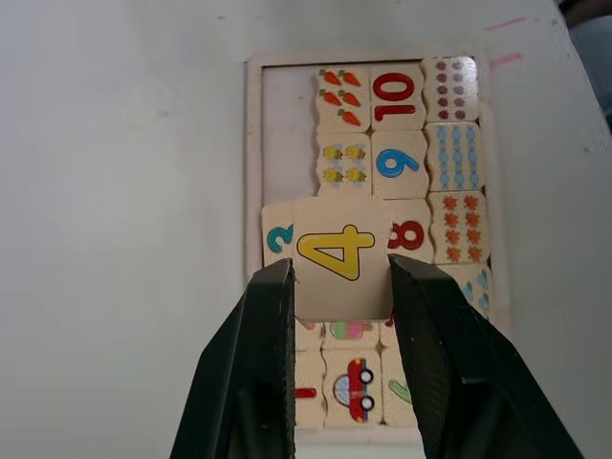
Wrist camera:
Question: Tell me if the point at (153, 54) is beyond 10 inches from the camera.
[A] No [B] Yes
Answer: [A] No

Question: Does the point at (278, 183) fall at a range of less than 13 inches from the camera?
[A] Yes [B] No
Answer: [A] Yes

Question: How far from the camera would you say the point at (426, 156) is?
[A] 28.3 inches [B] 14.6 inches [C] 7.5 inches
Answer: [C] 7.5 inches

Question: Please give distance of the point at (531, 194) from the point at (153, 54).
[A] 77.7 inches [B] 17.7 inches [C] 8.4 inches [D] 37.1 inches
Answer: [C] 8.4 inches

